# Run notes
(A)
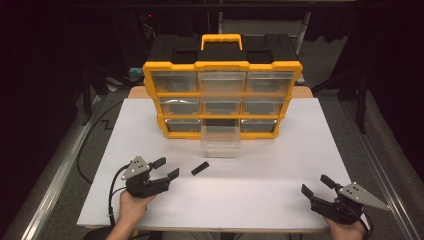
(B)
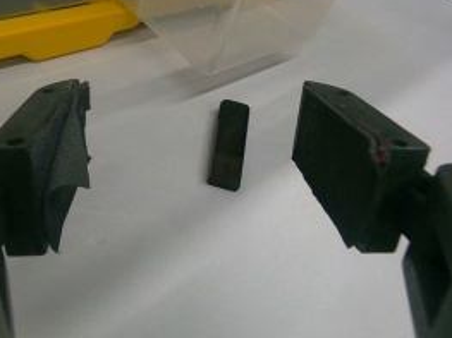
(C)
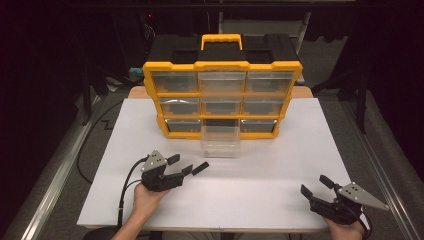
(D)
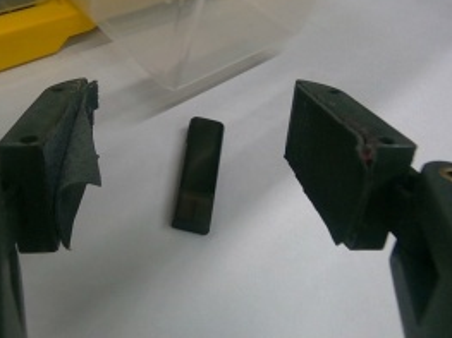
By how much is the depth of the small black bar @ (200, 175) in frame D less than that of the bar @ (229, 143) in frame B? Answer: 3.0 cm.
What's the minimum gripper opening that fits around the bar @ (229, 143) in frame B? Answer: 1.8 cm.
